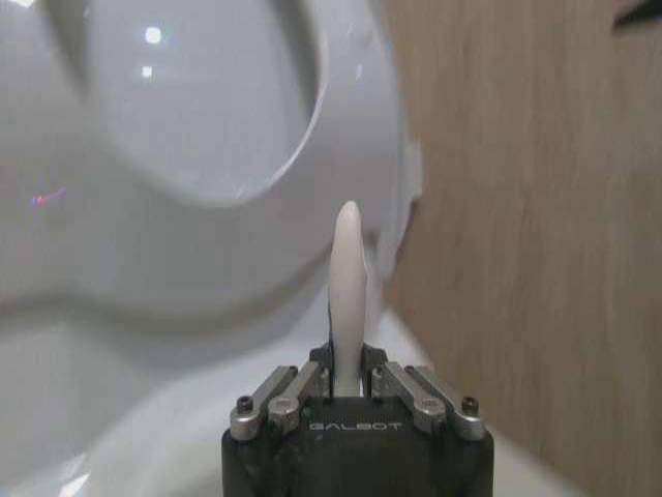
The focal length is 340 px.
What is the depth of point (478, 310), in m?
0.65
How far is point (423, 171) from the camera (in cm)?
69.5
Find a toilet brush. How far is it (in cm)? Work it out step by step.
Pixel: (348, 295)
Edges: (329, 299), (365, 299)
Size in pixels = 365 - 329 = 36 px
Real size ≈ 2.0 cm
Distance = focal length · real size / size in pixels = 340 · 2.0 / 36 = 18.9 cm
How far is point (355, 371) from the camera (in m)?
0.19
